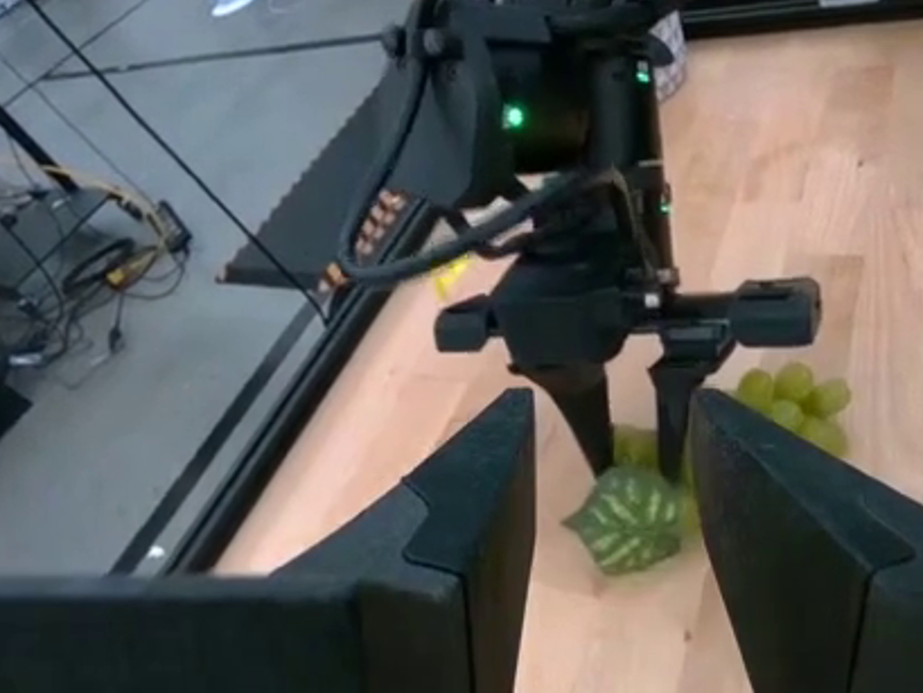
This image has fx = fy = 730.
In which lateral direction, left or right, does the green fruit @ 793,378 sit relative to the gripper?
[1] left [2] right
2
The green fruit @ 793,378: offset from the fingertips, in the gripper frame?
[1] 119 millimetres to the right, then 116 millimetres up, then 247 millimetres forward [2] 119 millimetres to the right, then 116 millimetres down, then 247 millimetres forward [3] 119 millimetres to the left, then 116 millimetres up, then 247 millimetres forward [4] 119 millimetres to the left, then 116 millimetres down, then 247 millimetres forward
2
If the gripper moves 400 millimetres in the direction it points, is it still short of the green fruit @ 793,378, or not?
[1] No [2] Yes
1
